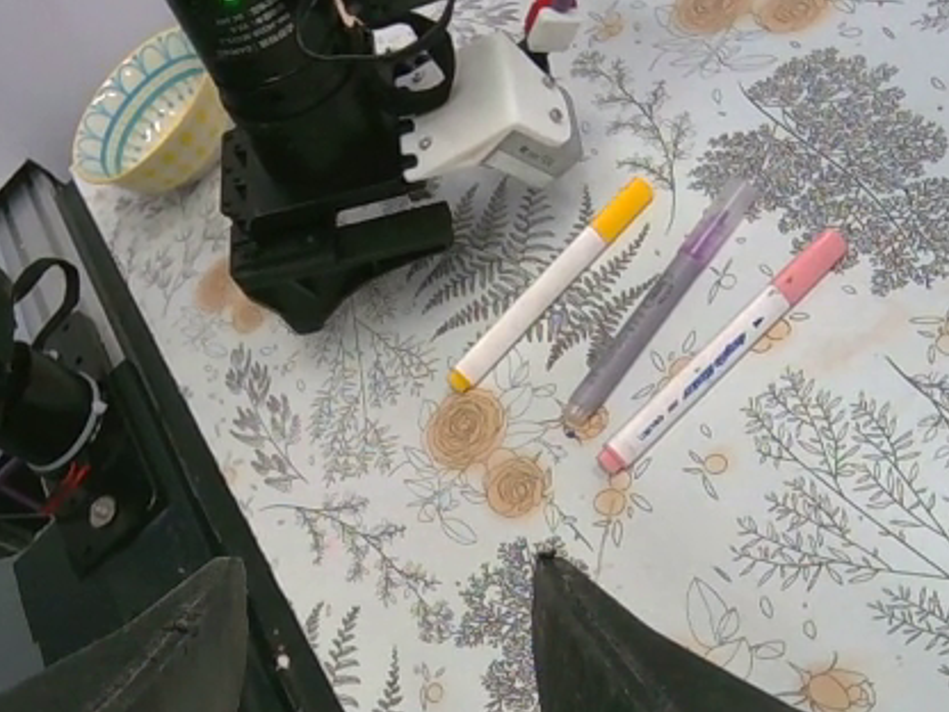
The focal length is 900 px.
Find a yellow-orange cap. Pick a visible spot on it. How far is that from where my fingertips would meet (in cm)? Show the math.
Where the fingertips would meet: at (389, 577), depth ≈ 14.9 cm
Yellow-orange cap: at (637, 195), depth ≈ 39.2 cm
Forward = object depth − fingertip depth = 39.2 − 14.9 = 24.3 cm
Right of the fingertips ≈ 10.6 cm
Down from the fingertips ≈ -13.6 cm
Total distance = √(forward² + right² + down²) = √(24.3² + 10.6² + (-13.6)²) = 29.8 cm
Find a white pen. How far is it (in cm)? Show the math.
Position in the image: (824, 252)
Opposite edges: (606, 468), (840, 238)
Size in pixels = √((840 − 606)² + (468 − 238)²) = 328 px
Real size ≈ 12.2 cm
Depth = focal length × real size / size in pixels = 900 × 12.2 / 328 = 33.5 cm
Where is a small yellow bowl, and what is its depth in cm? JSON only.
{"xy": [172, 154], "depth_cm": 55.2}
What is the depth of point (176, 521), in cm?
47.7
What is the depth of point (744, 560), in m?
0.313
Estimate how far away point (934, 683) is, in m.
0.268
